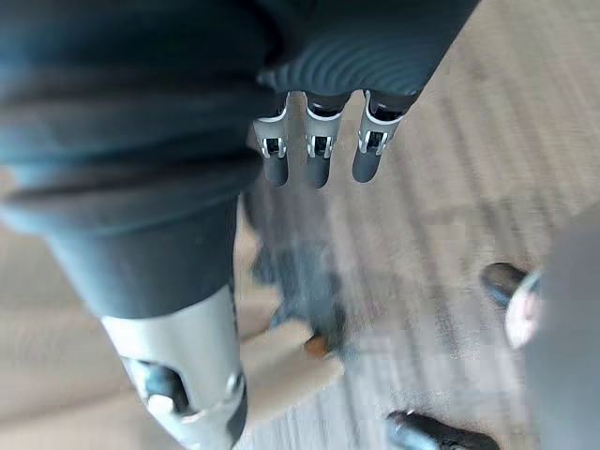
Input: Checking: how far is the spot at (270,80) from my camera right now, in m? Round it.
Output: 0.07 m
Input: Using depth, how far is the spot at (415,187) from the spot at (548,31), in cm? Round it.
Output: 38 cm
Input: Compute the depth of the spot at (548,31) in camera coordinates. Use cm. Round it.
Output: 53 cm
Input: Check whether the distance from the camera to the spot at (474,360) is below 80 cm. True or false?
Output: true
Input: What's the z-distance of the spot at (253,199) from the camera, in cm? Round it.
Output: 75 cm
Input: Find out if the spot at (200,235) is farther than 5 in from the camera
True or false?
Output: false
